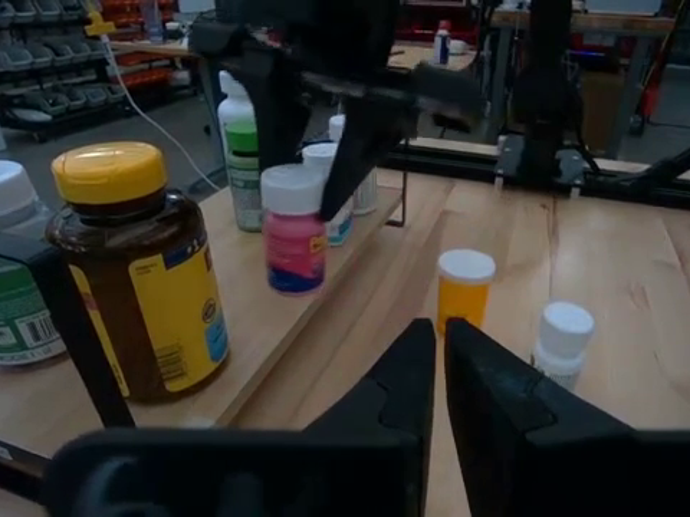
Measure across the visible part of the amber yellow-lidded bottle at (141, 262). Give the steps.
Real size ≈ 14.1 cm
Opposite edges: (85, 147), (202, 385)
Apparent size = √((202 - 85)² + (385 - 147)²) = 265 px
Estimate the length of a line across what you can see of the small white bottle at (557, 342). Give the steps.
Real size ≈ 2.9 cm
Opposite edges: (540, 337), (584, 350)
Apparent size = √((584 - 540)² + (350 - 337)²) = 46 px
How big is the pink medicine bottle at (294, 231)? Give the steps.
Real size ≈ 8.3 cm
Opposite edges: (291, 164), (297, 293)
Apparent size = √((297 - 291)² + (293 - 164)²) = 129 px
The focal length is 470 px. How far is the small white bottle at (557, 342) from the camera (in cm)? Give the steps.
Depth = focal length × real size / apparent size = 470 × 2.9 / 46 = 29.6 cm
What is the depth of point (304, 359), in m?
0.37
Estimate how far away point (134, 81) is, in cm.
350.2
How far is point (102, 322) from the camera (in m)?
0.23
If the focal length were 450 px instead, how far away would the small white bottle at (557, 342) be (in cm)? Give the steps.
Depth = focal length × real size / apparent size = 450 × 2.9 / 46 = 28.4 cm
